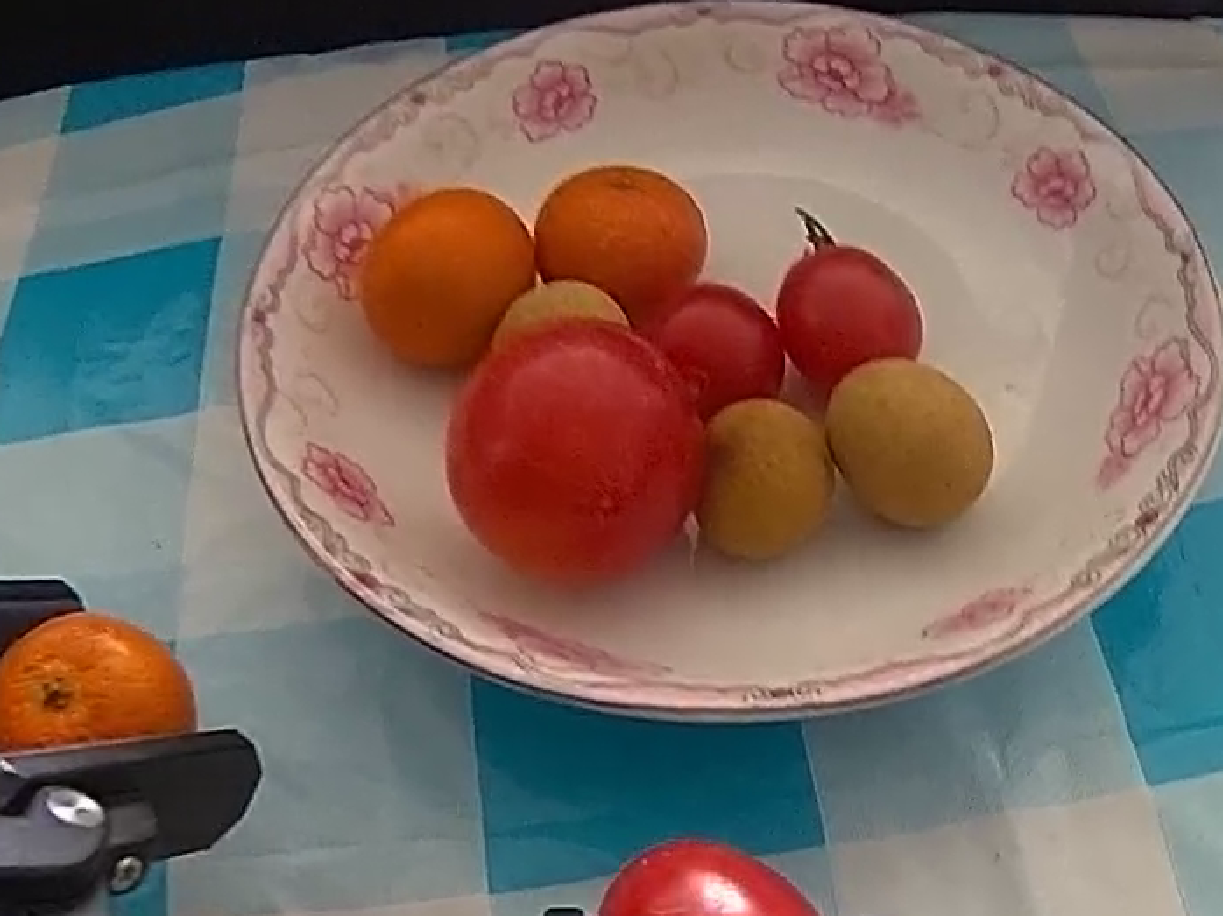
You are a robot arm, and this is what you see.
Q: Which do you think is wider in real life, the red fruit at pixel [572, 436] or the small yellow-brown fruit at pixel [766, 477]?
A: The red fruit
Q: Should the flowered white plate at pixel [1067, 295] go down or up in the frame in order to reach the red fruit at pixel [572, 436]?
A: Down
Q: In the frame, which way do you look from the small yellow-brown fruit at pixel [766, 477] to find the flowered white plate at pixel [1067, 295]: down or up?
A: Up
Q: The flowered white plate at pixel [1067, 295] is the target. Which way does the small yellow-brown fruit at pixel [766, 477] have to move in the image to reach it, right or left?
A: Right
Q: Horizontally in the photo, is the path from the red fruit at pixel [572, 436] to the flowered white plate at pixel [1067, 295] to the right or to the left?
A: Right
